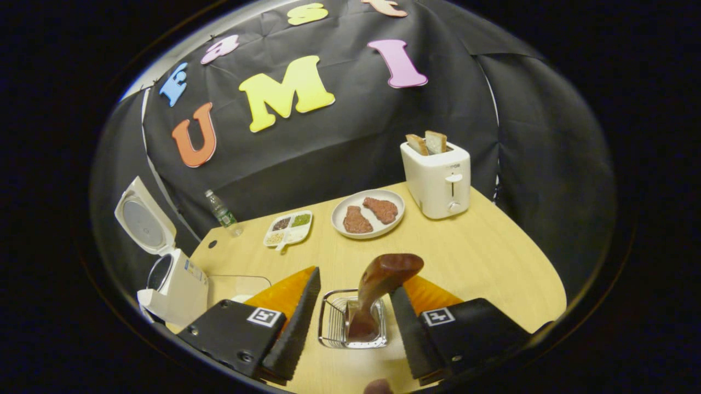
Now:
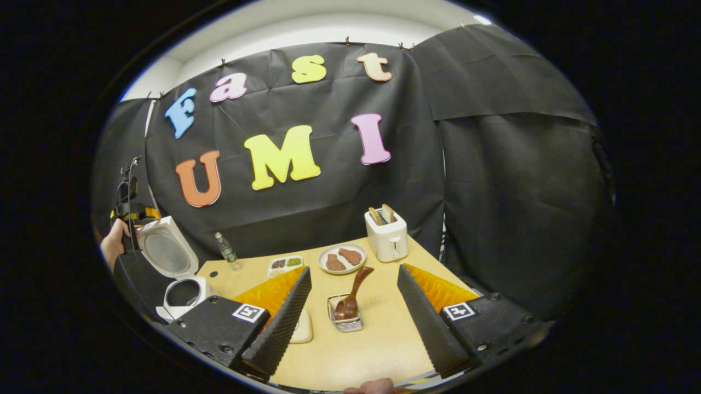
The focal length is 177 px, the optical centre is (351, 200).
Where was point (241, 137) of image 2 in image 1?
[235, 82]
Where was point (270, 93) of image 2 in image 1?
[266, 39]
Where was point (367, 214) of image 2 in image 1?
[404, 145]
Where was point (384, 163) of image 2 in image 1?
[420, 89]
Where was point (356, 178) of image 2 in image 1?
[385, 104]
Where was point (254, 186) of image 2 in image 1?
[252, 128]
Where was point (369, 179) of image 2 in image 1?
[403, 107]
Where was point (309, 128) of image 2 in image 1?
[315, 57]
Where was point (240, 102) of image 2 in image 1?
[232, 55]
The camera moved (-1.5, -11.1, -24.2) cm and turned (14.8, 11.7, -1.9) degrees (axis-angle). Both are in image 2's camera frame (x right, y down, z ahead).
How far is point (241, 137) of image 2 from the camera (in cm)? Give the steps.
In image 1: (235, 82)
Lens distortion: too large to triangulate
Depth by eye ≈ 72.7 cm
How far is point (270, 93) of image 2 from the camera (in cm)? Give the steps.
In image 1: (266, 39)
Lens distortion: too large to triangulate
Depth by eye ≈ 71.9 cm
